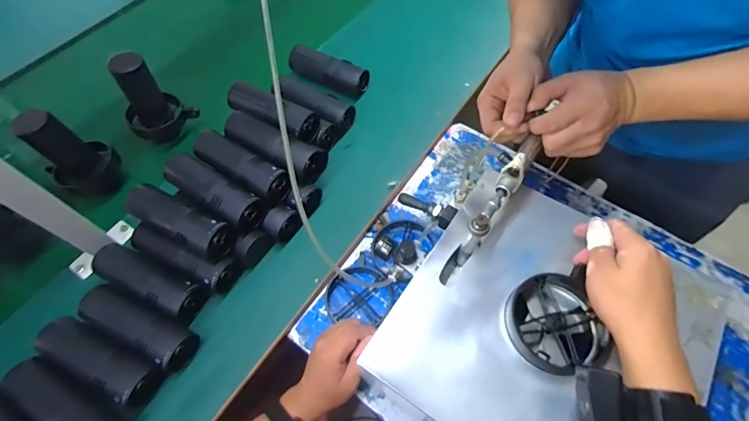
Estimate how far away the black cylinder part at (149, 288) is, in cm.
56.8
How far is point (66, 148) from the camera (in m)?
0.565
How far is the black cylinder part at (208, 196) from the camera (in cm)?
57.2
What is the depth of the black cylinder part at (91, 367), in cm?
51.5
